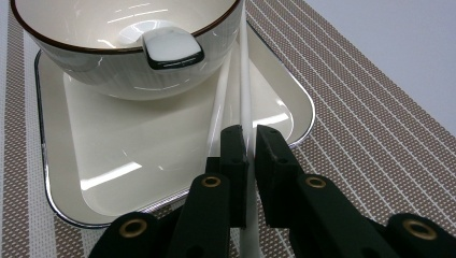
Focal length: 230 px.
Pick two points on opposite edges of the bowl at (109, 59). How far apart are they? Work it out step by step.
Actual span ≈ 8.7 cm
Edge pixels: (42, 49), (229, 49)
Span in pixels = 229 − 42 = 187 px
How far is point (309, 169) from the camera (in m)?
0.140
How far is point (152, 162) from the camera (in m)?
0.137
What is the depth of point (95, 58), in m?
0.094
